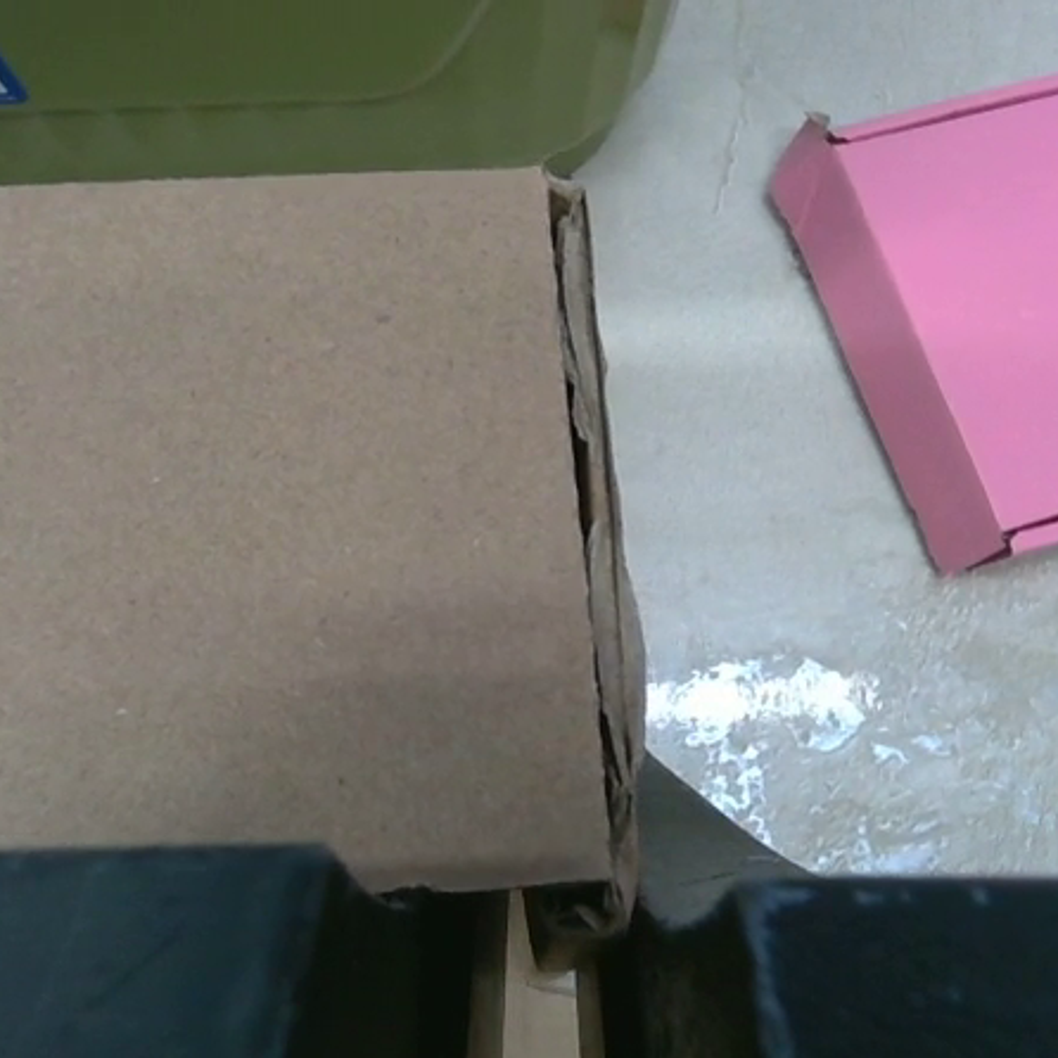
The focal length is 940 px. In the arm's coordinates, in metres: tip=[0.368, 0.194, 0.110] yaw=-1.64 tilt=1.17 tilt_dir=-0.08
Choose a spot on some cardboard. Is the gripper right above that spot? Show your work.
Cardboard: at (1037, 361)
Where the gripper would land: (539, 696)
Error right in the image ≈ 0.131 m
Error up in the image ≈ 0.100 m
Image right, in the arm's axes = (cos(yaw), sin(yaw)) = (cos(-1.64), sin(-1.64)) = (-0.069, -0.998)
Image up, in the arm's axes = (-sin(yaw), cos(yaw)) = (0.998, -0.069)
Move = error right * image right + error up * image up = 0.131 * (-0.069, -0.998) + 0.100 * (0.998, -0.069) = (0.091, -0.138) m
Goal = tip + move = (0.368, 0.194) + (0.091, -0.138) = (0.459, 0.056) m
Length of the move = sqrt(0.091^2 + (-0.138)^2) = 0.165 m
Lined up (within 0.02 m)? 0.165 >= 0.02, so no
